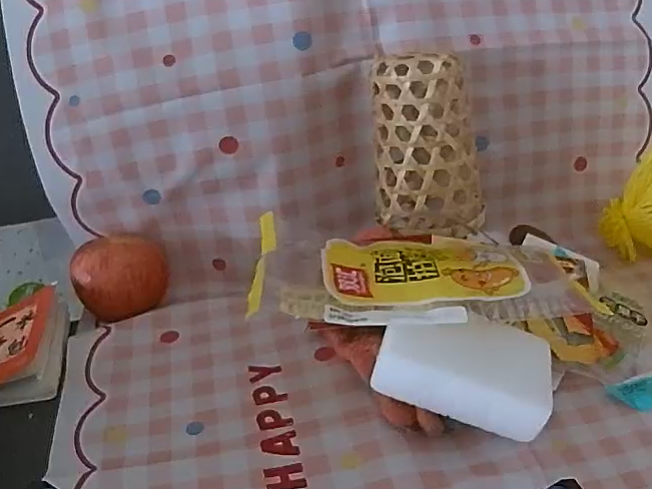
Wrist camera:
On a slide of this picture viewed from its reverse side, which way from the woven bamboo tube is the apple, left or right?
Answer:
Right.
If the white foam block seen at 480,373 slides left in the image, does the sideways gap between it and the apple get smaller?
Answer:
Yes.
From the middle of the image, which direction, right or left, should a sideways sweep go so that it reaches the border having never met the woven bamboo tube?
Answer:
Left.
